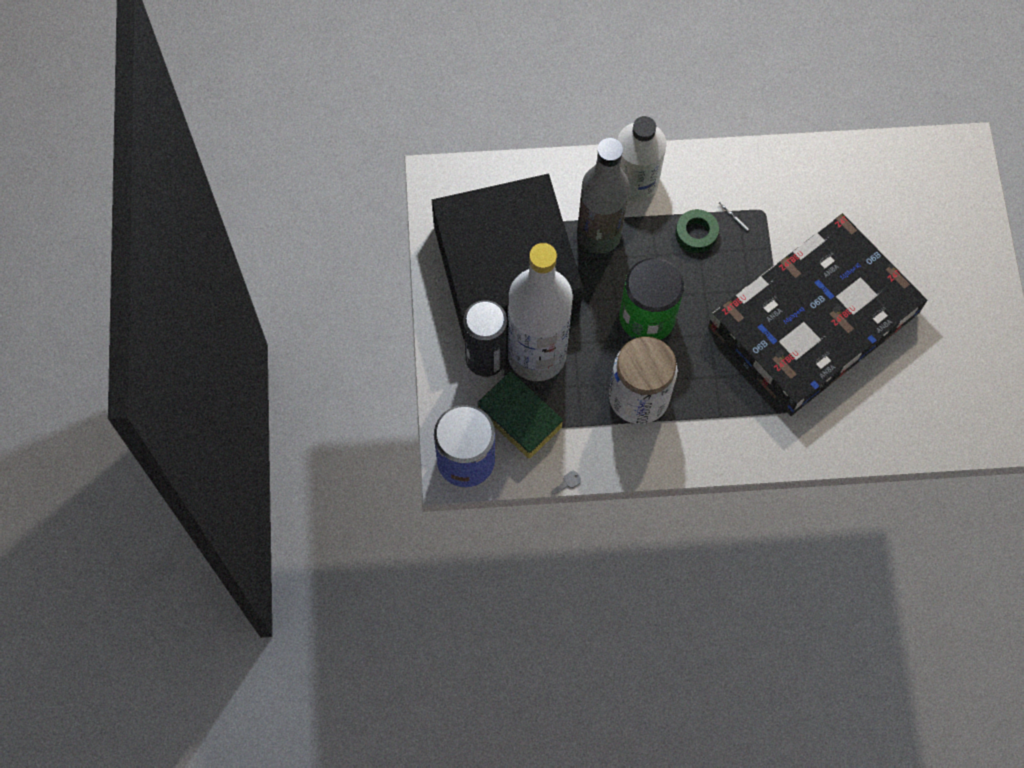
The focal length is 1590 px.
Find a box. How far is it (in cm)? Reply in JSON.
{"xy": [500, 240], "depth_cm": 203.8}
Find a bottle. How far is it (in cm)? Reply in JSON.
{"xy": [603, 200], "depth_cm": 198.4}
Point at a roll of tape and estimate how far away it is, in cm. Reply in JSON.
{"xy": [701, 220], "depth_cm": 212.6}
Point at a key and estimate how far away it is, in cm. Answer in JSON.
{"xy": [568, 481], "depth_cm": 200.9}
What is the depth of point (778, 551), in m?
2.674
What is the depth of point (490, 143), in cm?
294.3
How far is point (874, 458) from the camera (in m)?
2.026
